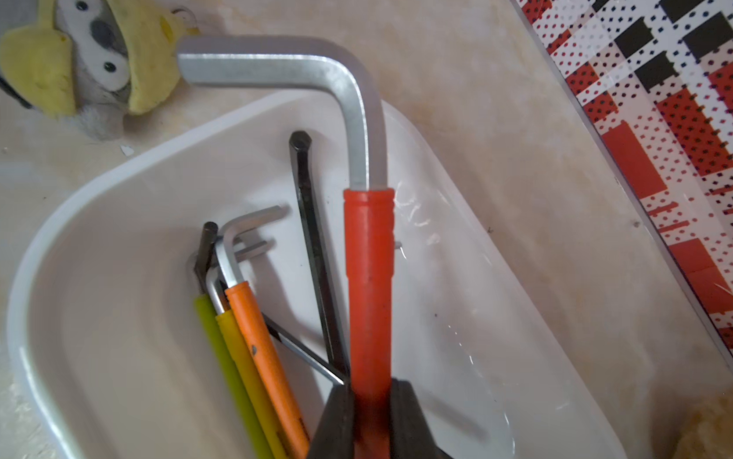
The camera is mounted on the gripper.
Operator: Is it pixel [169, 271] or pixel [105, 365] that's farther from the camera?
(a) pixel [105, 365]
(b) pixel [169, 271]
Robot: b
Operator: What's the z-distance of the penguin keychain at [71, 48] from the camera?
(a) 14cm
(b) 7cm
Robot: a
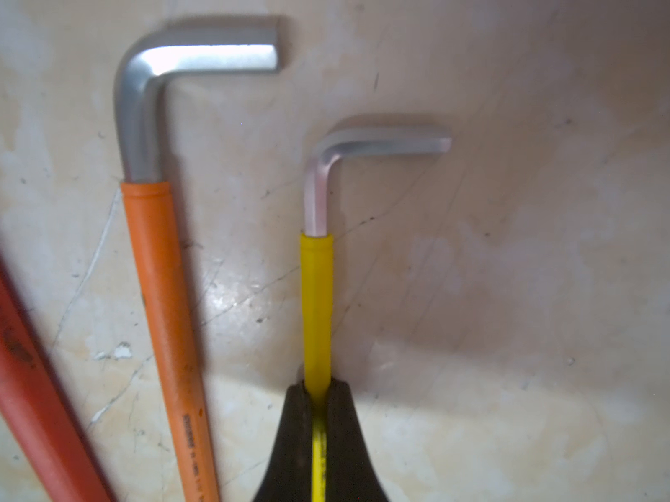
Operator: What's the z-distance of the desktop at [519, 304] from the camera?
(a) 5cm
(b) 9cm
Robot: b
